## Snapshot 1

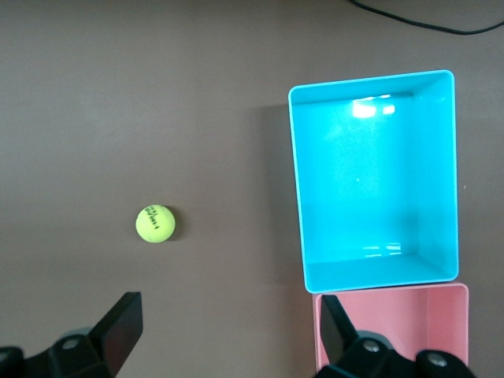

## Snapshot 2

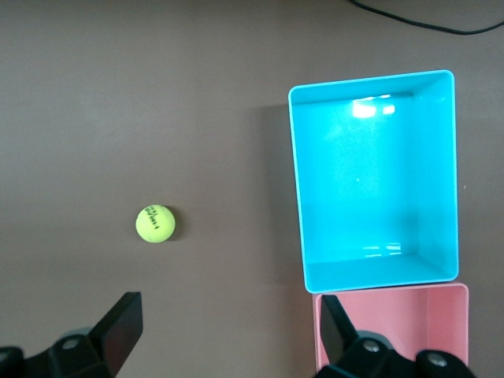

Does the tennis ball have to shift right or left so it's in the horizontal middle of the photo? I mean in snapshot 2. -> Right
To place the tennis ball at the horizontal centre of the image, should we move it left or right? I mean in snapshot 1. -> Right
